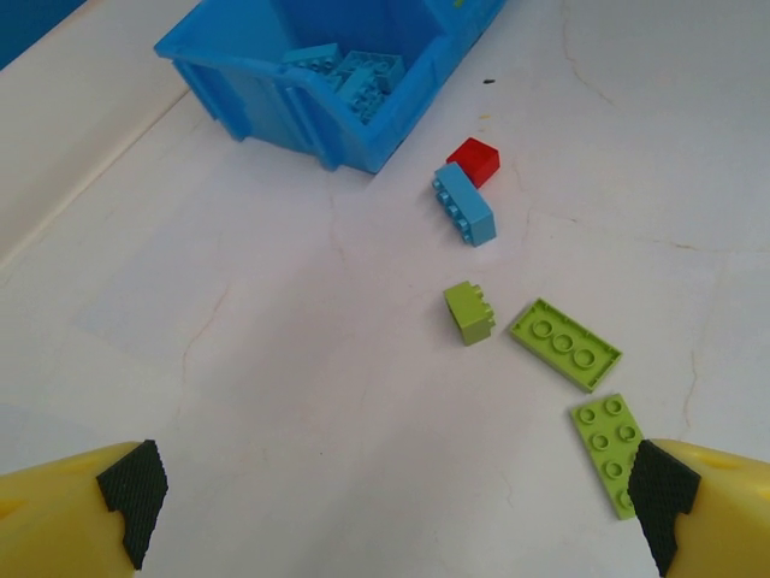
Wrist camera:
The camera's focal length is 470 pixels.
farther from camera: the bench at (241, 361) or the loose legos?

The farther one is the bench.

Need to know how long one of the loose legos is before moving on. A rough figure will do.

0.04 m or so.

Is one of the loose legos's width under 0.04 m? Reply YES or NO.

YES

